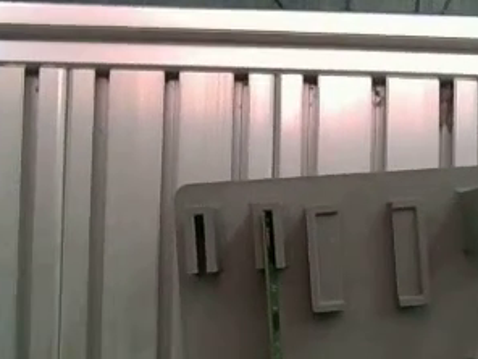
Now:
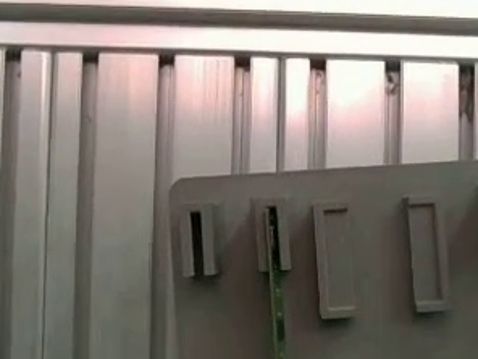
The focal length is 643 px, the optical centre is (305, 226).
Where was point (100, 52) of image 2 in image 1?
[111, 69]
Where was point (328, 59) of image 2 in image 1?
[320, 74]
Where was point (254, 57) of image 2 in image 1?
[252, 73]
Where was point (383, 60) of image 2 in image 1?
[370, 76]
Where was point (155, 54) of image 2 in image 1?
[162, 70]
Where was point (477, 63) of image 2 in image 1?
[456, 79]
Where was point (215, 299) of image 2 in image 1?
[216, 295]
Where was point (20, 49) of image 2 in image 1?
[38, 66]
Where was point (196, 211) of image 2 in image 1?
[199, 214]
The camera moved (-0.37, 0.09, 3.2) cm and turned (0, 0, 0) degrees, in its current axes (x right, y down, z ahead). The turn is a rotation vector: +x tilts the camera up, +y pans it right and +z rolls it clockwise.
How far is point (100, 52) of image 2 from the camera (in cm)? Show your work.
Same point in image 1: (111, 69)
Lens distortion: small
Without the rotation = (111, 69) rotated by (0, 0, 0) degrees = (111, 69)
Parallax in y = 69 - 52 = 17 px
Pixels from centre = 69 - 226 = -157 px
Depth = (focal length × move down - pixels from centre × move ahead) / parallax = (643 × 0.09 - (-157) × 3.2) / 17 = (57.87 - (-502.4)) / 17 = 560.27 / 17 = 33.0 cm
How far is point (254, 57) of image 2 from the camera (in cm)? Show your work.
Same point in image 1: (252, 73)
Lens distortion: small
Without the rotation = (252, 73) rotated by (0, 0, 0) degrees = (252, 73)
Parallax in y = 73 - 57 = 16 px
Pixels from centre = 73 - 226 = -153 px
Depth = (focal length × move down - pixels from centre × move ahead) / parallax = (643 × 0.09 - (-153) × 3.2) / 16 = (57.87 - (-489.6)) / 16 = 547.47 / 16 = 34.2 cm
